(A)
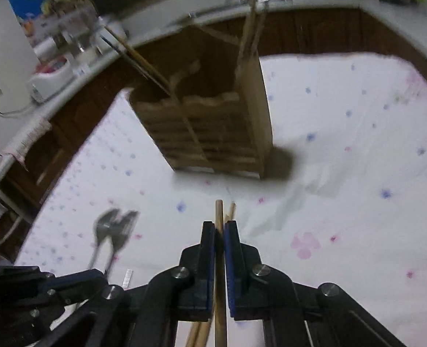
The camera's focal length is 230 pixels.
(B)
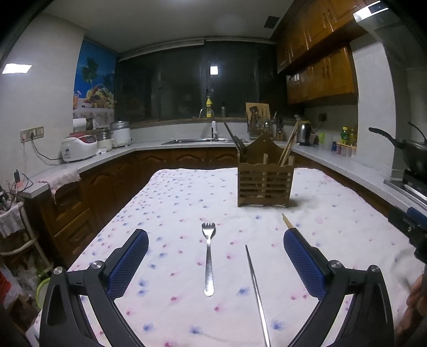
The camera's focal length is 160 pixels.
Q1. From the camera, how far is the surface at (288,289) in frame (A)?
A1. 6.6 cm

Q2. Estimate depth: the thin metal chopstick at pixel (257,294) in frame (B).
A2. 18.0 cm

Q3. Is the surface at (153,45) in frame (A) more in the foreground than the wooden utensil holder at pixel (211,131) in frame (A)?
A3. no

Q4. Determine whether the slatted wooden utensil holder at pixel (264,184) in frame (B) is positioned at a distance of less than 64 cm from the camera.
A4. yes

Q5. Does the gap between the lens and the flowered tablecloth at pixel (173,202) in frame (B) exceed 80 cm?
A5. no

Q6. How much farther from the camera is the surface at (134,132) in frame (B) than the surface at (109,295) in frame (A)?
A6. 204.3 cm

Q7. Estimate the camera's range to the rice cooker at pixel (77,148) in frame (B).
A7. 97.1 cm

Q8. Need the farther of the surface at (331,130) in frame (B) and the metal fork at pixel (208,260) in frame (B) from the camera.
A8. the surface at (331,130) in frame (B)

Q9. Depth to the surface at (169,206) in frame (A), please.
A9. 26.7 cm

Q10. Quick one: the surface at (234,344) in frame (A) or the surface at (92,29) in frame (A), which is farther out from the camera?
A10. the surface at (92,29) in frame (A)

